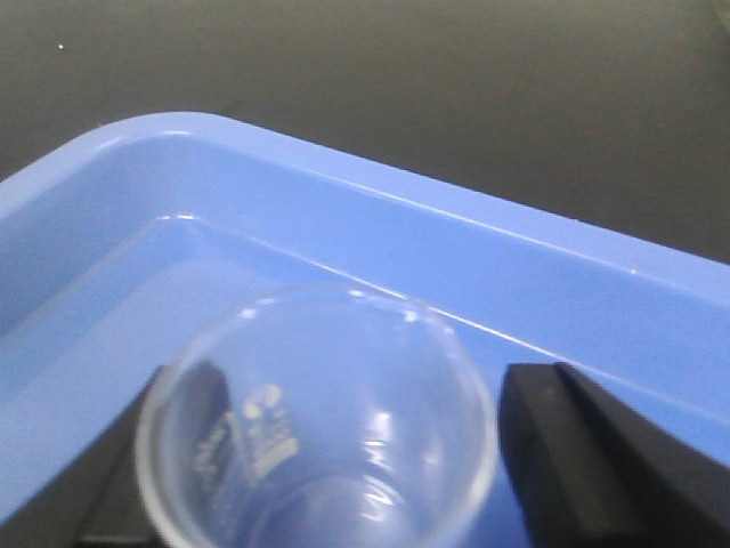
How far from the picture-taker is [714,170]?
0.242 meters

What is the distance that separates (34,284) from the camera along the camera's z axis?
17.8 centimetres

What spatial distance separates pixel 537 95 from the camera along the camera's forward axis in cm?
28.8

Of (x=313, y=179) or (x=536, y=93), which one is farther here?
(x=536, y=93)

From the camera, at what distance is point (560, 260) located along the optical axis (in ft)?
0.519

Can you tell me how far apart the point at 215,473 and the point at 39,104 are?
23.0 cm

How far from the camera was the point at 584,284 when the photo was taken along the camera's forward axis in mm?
157

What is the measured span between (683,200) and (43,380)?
0.234m

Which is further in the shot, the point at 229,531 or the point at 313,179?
the point at 313,179

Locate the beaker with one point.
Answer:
[325, 378]

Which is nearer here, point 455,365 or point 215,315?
point 455,365

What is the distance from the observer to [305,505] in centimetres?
12.9

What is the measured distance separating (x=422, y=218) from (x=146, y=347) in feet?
0.303

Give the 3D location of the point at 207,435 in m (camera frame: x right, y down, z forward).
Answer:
(-0.028, 0.032, 0.102)

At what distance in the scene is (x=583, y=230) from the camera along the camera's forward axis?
6.42 inches

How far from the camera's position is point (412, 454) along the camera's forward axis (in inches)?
4.81

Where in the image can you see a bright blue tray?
[479, 246]

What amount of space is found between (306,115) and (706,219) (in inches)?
6.81

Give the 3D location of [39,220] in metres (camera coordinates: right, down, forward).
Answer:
(-0.100, -0.010, 0.176)
